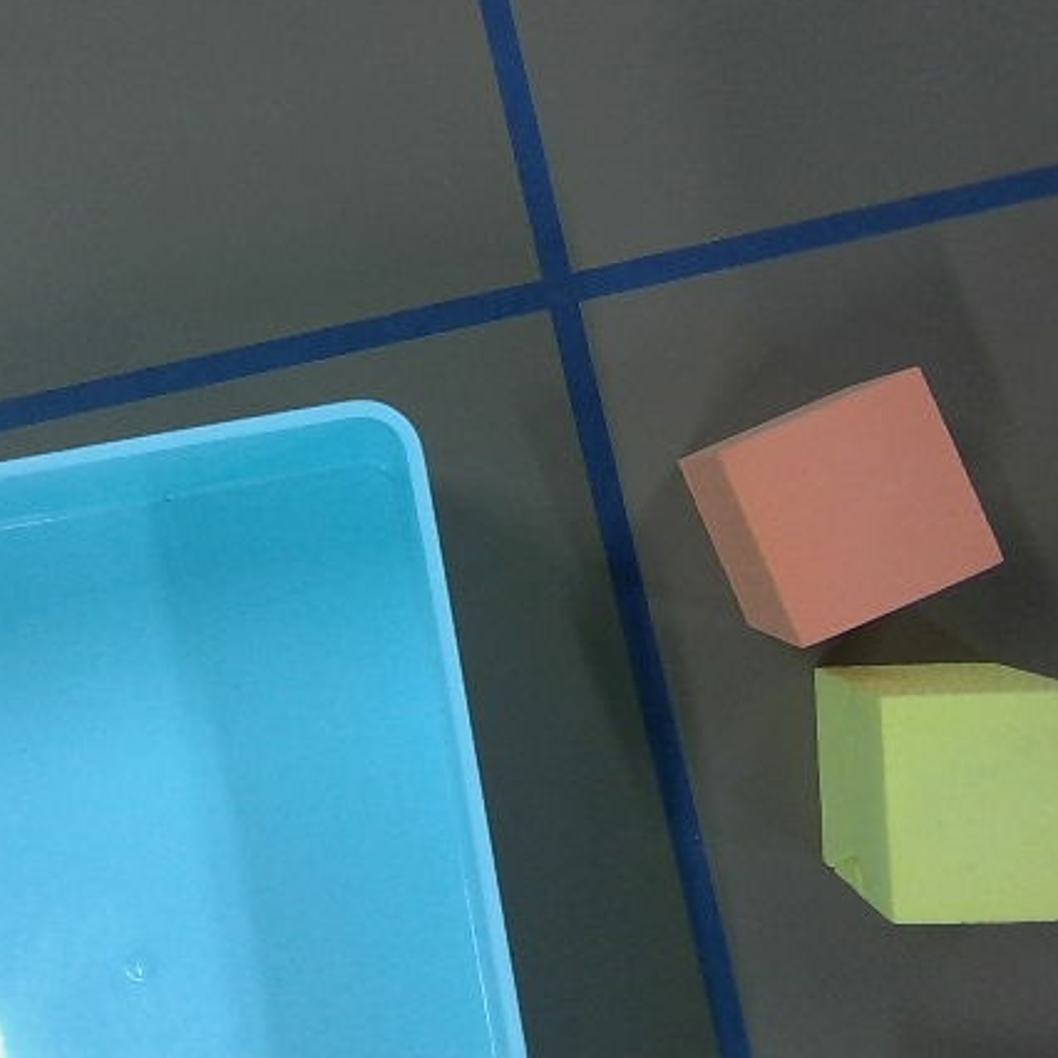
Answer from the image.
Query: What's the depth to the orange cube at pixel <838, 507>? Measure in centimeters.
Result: 32.7 cm.
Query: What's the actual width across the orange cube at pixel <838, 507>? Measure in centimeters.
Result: 7.8 cm.
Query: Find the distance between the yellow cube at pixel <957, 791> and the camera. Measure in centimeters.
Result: 32.6 cm.
